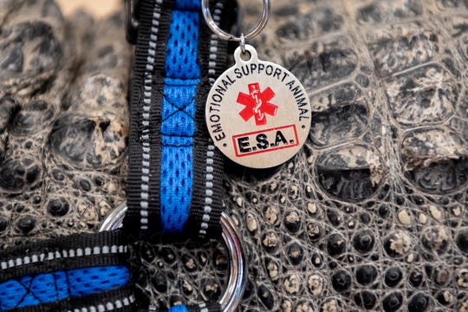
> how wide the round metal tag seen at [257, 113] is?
~3.1 cm.
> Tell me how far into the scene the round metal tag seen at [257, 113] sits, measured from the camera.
~30.6 cm.
